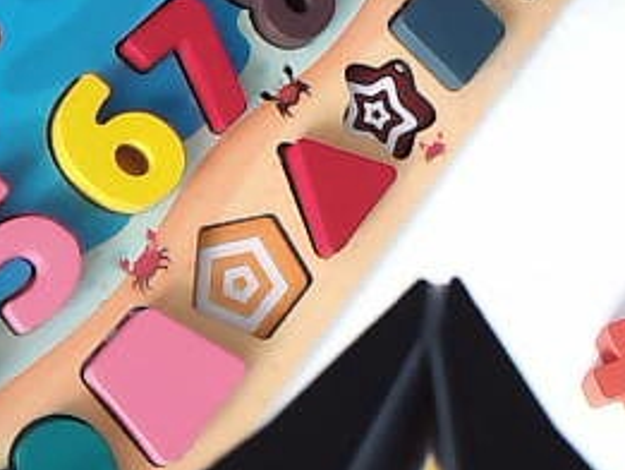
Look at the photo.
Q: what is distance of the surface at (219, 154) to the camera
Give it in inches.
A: 13.3
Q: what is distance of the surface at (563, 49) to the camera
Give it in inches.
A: 15.9
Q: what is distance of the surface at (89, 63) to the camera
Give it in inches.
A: 12.8
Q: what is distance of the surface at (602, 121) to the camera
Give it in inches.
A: 15.6
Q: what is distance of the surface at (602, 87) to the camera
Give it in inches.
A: 15.8
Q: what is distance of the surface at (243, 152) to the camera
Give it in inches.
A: 13.4
